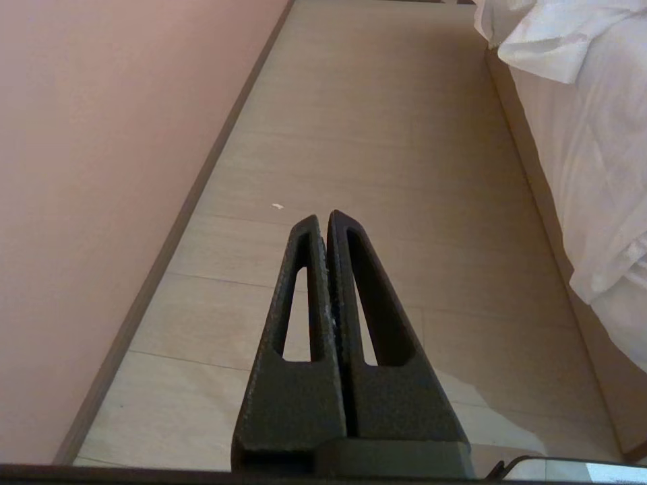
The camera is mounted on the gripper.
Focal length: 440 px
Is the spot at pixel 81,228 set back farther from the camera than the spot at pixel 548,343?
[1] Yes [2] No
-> [2] No
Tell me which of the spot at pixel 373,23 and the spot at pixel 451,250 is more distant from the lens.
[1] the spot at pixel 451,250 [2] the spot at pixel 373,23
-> [2] the spot at pixel 373,23
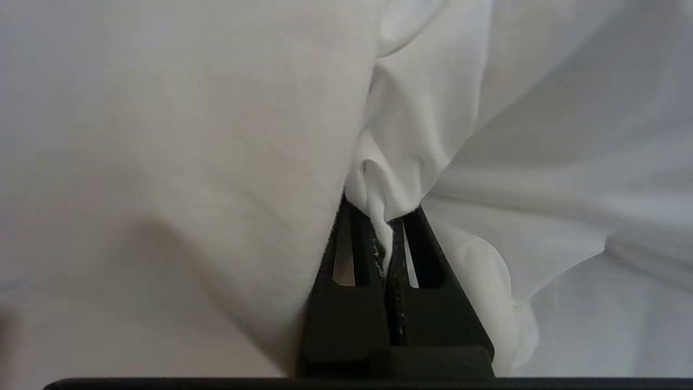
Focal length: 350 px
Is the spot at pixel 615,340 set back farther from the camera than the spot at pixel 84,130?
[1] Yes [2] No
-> [1] Yes
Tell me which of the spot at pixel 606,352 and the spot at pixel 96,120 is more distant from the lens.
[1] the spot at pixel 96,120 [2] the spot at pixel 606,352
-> [2] the spot at pixel 606,352
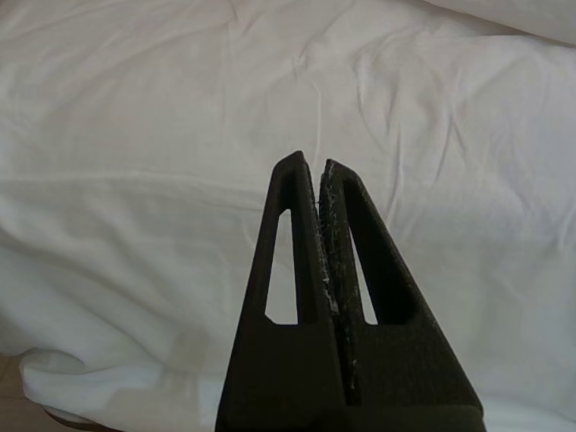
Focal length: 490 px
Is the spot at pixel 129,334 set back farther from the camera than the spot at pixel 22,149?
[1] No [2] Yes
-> [2] Yes
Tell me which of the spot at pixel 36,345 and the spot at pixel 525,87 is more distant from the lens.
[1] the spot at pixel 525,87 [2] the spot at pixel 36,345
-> [2] the spot at pixel 36,345
